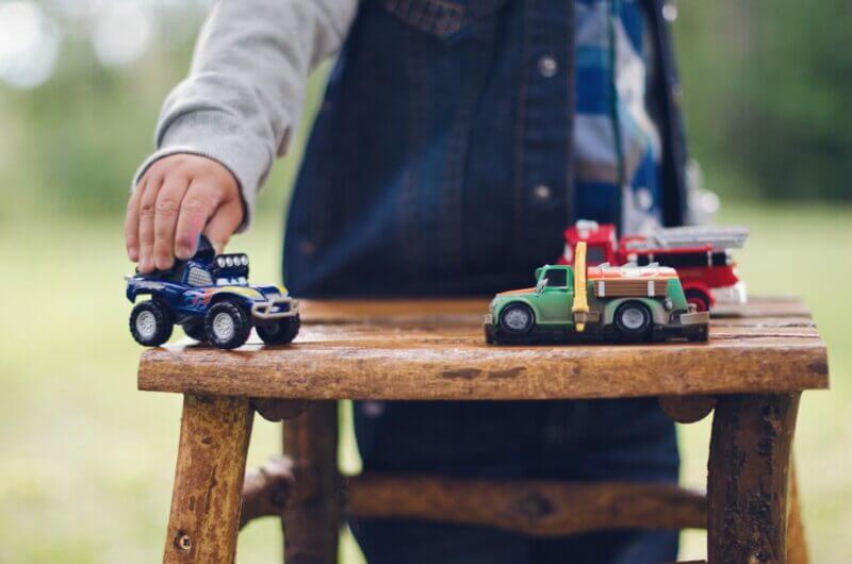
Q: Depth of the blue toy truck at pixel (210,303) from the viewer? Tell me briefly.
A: It's roughly 83.6 cm from the lens.
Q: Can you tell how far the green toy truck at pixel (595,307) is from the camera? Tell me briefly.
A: Estimated at 80.1 cm.
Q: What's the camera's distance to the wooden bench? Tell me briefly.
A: The depth is 77.2 cm.
